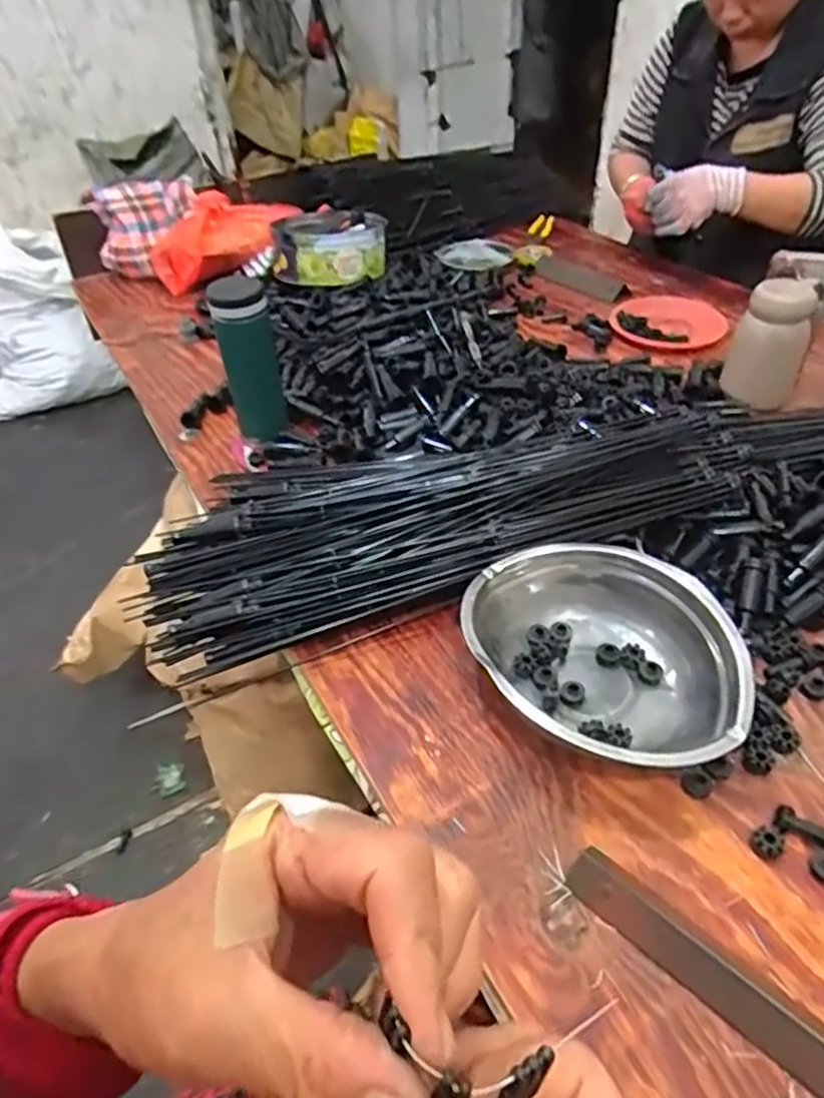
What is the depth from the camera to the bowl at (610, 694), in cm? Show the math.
Opposite edges: (461, 602), (754, 700)
Actual size across the line of sight ≈ 23.6 cm
Apparent size = √((754 - 461)² + (700 - 602)²) = 309 px
Focal length ≈ 690 px
Distance = focal length × actual size / apparent size = 690 × 23.6 / 309 = 52.7 cm
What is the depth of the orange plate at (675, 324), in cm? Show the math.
Opposite edges: (608, 320), (729, 326)
Actual size across the line of sight ≈ 17.8 cm
Apparent size = √((729 - 608)² + (326 - 320)²) = 121 px
Distance = focal length × actual size / apparent size = 690 × 17.8 / 121 = 101.5 cm
